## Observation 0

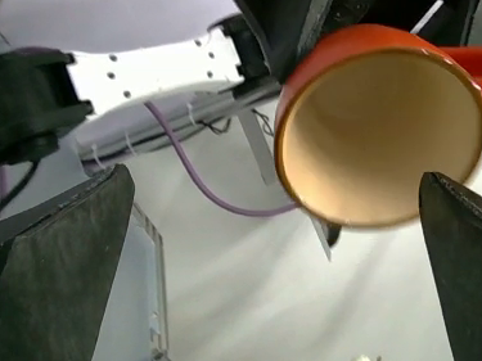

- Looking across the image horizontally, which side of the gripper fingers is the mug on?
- right
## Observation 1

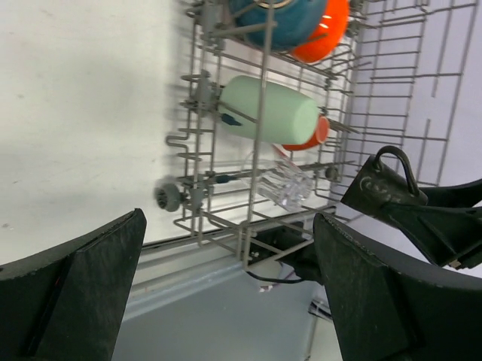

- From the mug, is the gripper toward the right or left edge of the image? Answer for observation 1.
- left
